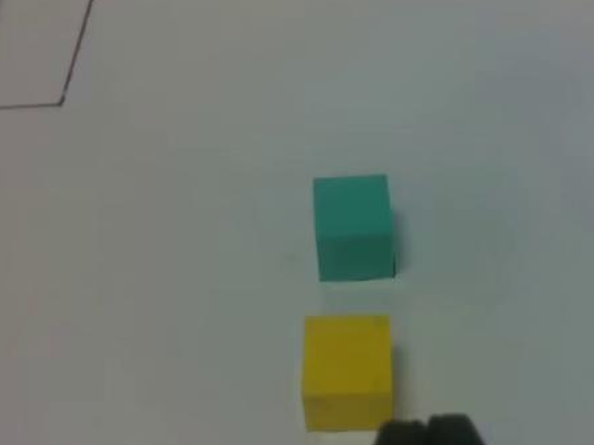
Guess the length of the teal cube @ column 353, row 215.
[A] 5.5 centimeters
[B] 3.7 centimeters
A
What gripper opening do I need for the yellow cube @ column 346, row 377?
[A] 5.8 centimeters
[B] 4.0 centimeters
B
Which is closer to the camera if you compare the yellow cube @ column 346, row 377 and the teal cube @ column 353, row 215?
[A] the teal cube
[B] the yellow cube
B
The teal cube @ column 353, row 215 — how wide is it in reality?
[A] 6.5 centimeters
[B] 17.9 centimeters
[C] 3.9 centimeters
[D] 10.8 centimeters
C
